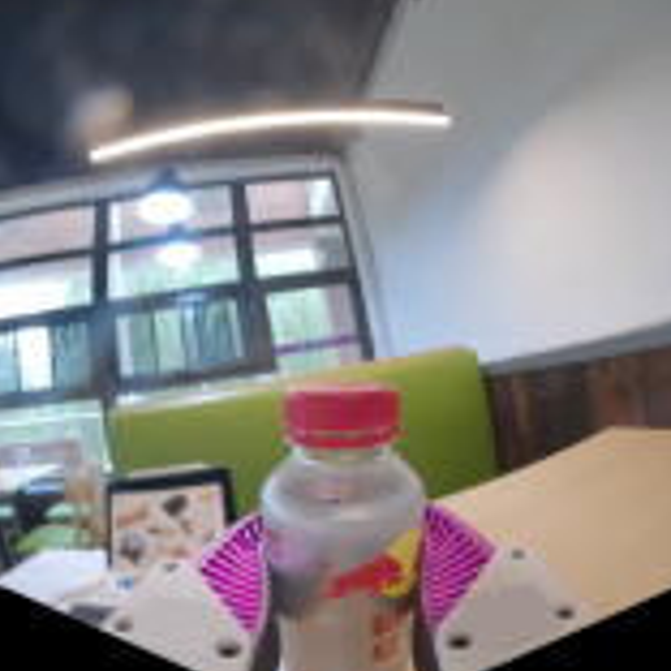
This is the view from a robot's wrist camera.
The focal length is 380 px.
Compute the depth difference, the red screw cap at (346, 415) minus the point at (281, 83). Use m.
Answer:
-2.26 m
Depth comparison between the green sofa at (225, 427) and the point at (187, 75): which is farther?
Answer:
the point at (187, 75)
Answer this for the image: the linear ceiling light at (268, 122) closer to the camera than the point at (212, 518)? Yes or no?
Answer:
no
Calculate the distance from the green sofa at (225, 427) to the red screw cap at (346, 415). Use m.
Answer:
1.10 m
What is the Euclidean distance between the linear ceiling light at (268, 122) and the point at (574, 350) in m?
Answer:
1.11 m
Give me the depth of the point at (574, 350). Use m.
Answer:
0.84 m
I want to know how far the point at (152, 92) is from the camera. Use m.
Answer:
2.11 m
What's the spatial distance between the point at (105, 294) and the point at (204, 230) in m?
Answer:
1.03 m
